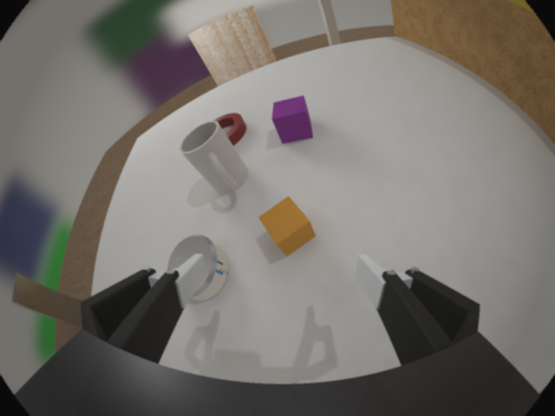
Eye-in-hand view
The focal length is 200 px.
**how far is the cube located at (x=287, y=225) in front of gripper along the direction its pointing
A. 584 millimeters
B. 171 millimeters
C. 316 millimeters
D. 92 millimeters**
D

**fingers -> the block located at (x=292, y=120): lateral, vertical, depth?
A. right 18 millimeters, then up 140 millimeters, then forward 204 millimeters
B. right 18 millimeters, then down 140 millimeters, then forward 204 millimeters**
A

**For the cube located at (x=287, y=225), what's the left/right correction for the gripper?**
Right 7 millimeters

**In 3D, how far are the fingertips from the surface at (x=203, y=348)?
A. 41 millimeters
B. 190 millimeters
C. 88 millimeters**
B

